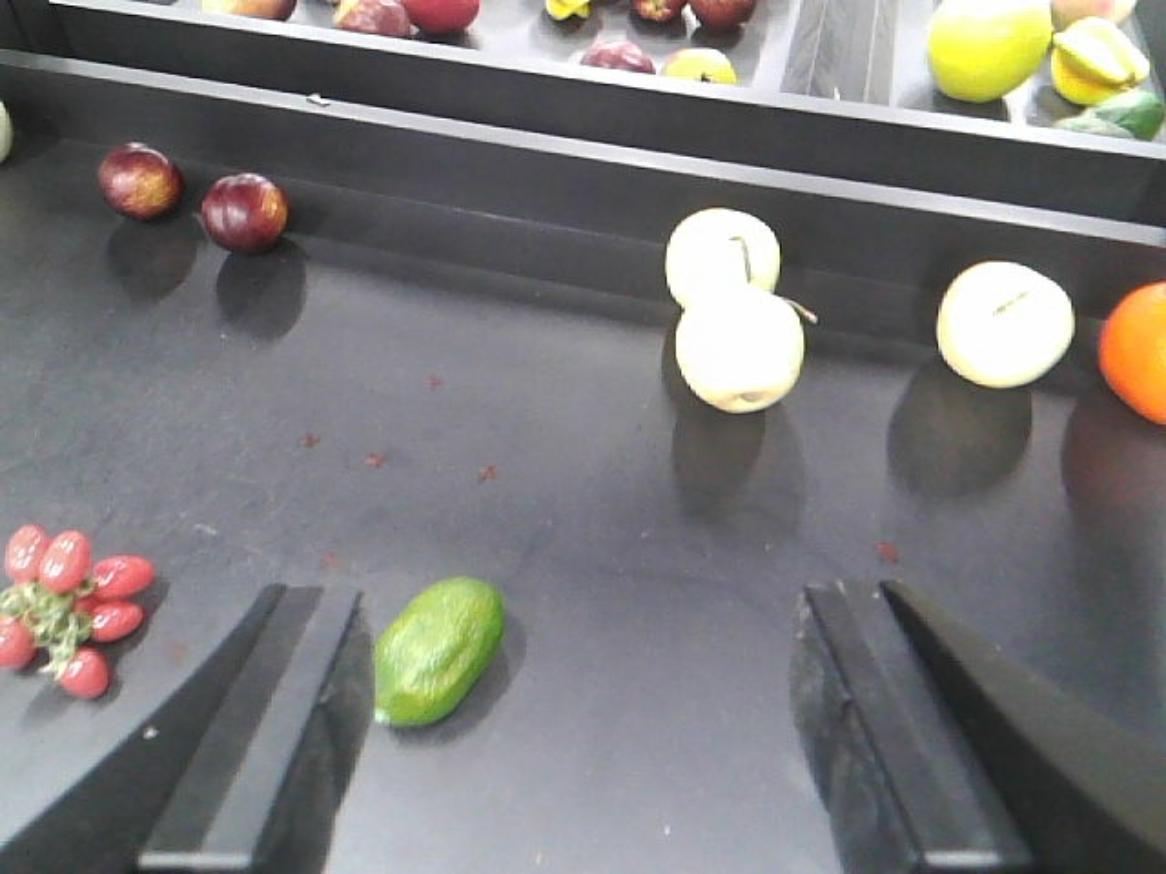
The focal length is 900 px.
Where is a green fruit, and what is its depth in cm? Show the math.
Position in the image: (434, 650)
Edges: (380, 722), (485, 582)
Apparent size = √((485 − 380)² + (722 − 582)²) = 175 px
Real size ≈ 8.5 cm
Depth = focal length × real size ÷ apparent size = 900 × 8.5 ÷ 175 = 43.7 cm
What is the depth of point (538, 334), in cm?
67.6
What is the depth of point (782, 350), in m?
0.577
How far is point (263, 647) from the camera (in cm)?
9.9
